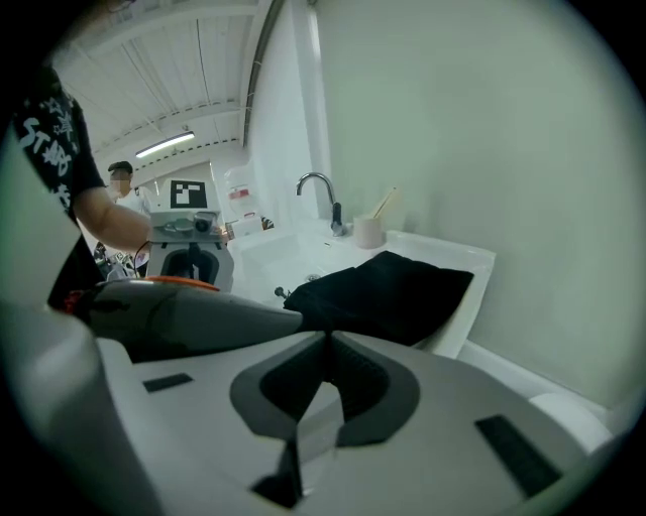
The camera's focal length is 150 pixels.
> Straight-line distance, the spot at pixel (x=204, y=171) to the spot at pixel (x=230, y=186), in m? Format: JSON
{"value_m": 3.63}
> Give the depth of the spot at pixel (x=195, y=235) relative to the camera. (in m) Format: JSON
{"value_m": 0.17}
> Could you tell me how far apart the spot at pixel (x=195, y=235) and the spot at pixel (x=281, y=218) really are, in m? Format: JSON
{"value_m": 1.61}
> Kindly provide the distance between the spot at pixel (x=227, y=191) and the spot at pixel (x=232, y=128). (in m) Format: JSON
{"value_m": 3.15}
